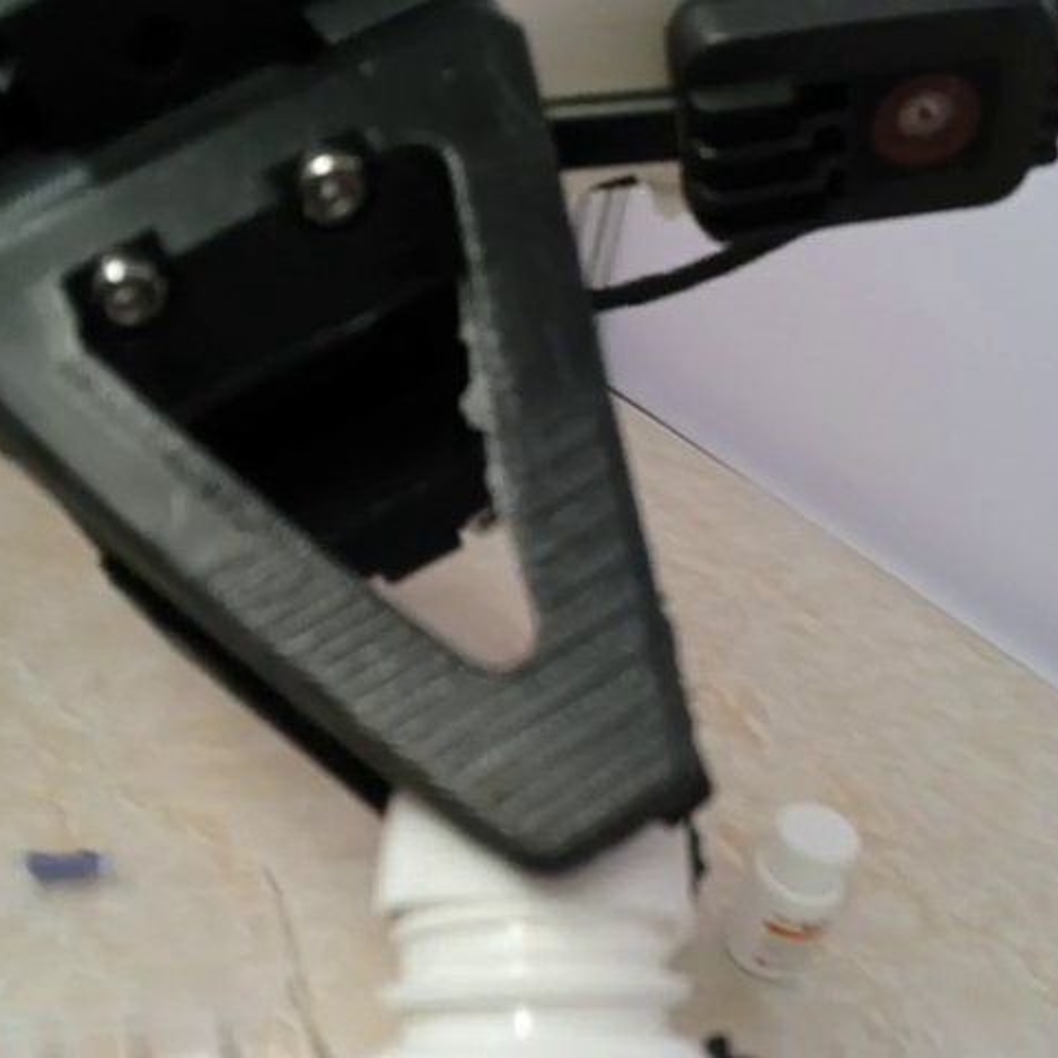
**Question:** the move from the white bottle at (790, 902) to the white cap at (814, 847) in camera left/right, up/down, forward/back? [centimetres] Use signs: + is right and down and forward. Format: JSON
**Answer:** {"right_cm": 1, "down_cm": -2, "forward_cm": 0}

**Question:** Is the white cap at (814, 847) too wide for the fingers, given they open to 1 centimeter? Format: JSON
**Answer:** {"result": true}

